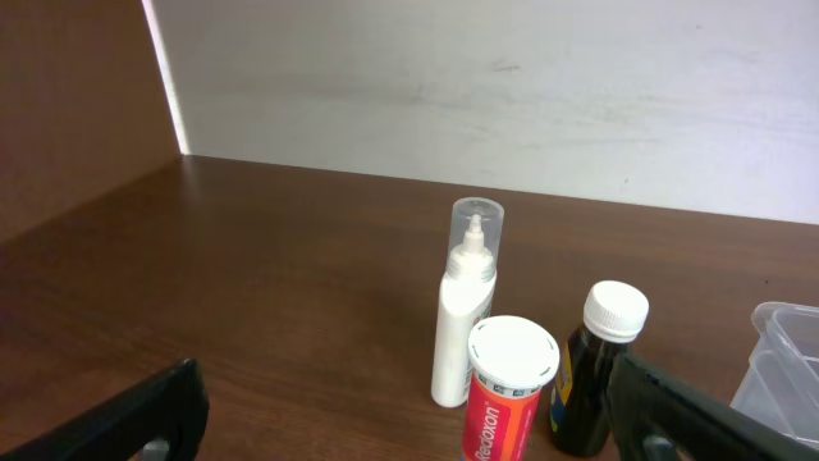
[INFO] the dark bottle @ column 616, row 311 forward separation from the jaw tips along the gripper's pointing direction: 10.3 cm
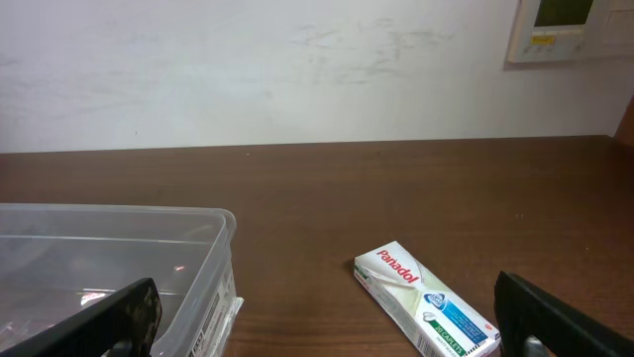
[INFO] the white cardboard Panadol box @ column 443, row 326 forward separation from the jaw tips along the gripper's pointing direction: 10.0 cm
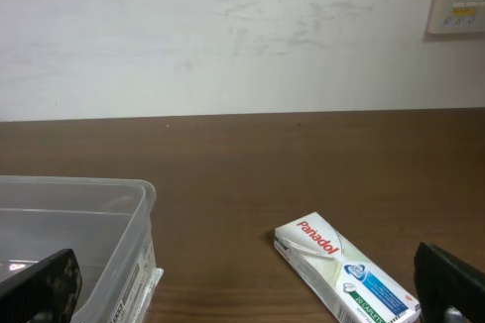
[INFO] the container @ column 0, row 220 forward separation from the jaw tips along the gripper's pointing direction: 16.4 cm
